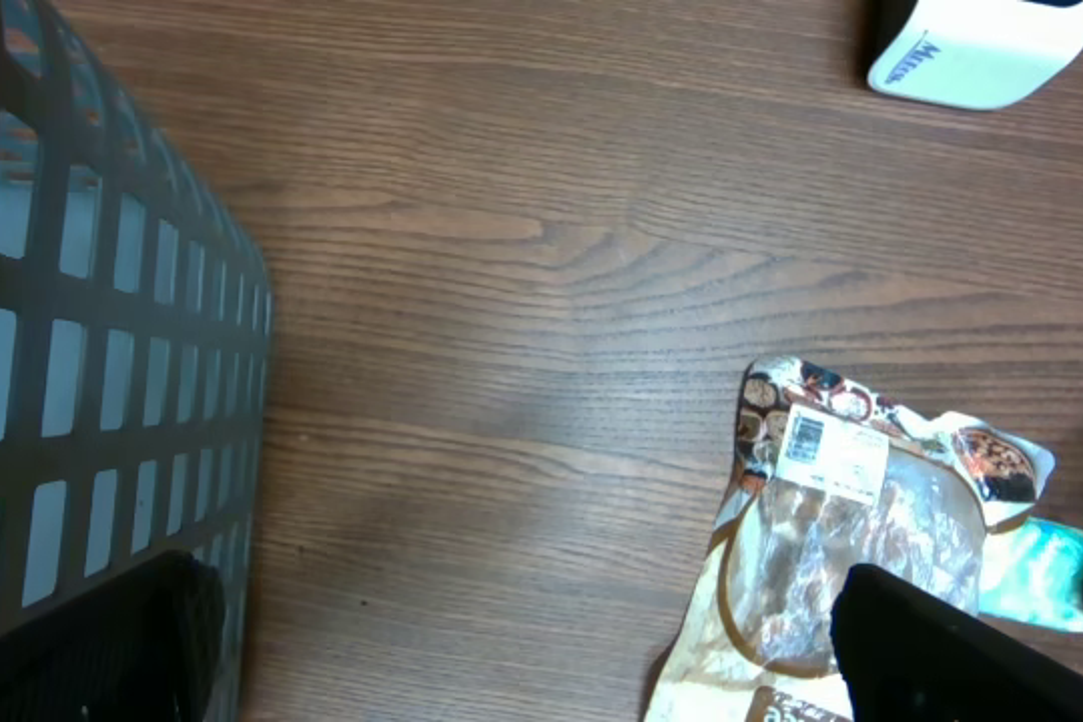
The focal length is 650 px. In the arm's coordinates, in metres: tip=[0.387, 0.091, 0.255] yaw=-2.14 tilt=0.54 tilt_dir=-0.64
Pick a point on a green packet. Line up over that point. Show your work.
Green packet: at (1043, 558)
Where the gripper would land: (500, 464)
Error right in the image ~ 0.286 m
Error up in the image ~ -0.048 m
Image right, in the arm's axes = (cos(yaw), sin(yaw)) = (cos(-2.14), sin(-2.14)) = (-0.539, -0.842)
Image up, in the arm's axes = (-sin(yaw), cos(yaw)) = (0.842, -0.539)
Move = error right * image right + error up * image up = 0.286 * (-0.539, -0.842) + (-0.048) * (0.842, -0.539) = (-0.195, -0.215) m
New position = tip + move = (0.387, 0.091) + (-0.195, -0.215) = (0.192, -0.124) m
Distance to move = sqrt((-0.195)**2 + (-0.215)**2) = 0.290 m
Lined up already (within 0.02 m)? 0.290 >= 0.02, so no
